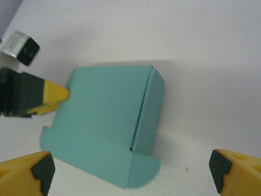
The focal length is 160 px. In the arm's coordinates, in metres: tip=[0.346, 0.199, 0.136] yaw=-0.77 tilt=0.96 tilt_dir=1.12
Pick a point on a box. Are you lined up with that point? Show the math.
Box: pixel (106, 114)
Spot straight below the gripper: (174, 164)
Error right in the image ≈ -0.066 m
Error up in the image ≈ 0.058 m
Image right, in the arm's axes = (cos(yaw), sin(yaw)) = (cos(-0.77), sin(-0.77)) = (0.718, -0.696)
Image up, in the arm's axes = (-sin(yaw), cos(yaw)) = (0.696, 0.718)
Move = error right × image right + error up × image up = -0.066 × (0.718, -0.696) + 0.058 × (0.696, 0.718) = (-0.007, 0.088) m
Goal = tip + move = (0.346, 0.199) + (-0.007, 0.088) = (0.339, 0.287) m
Length of the move = √((-0.007)² + 0.088²) = 0.088 m
Lined up (within 0.02 m)? 0.088 ≥ 0.02, so no
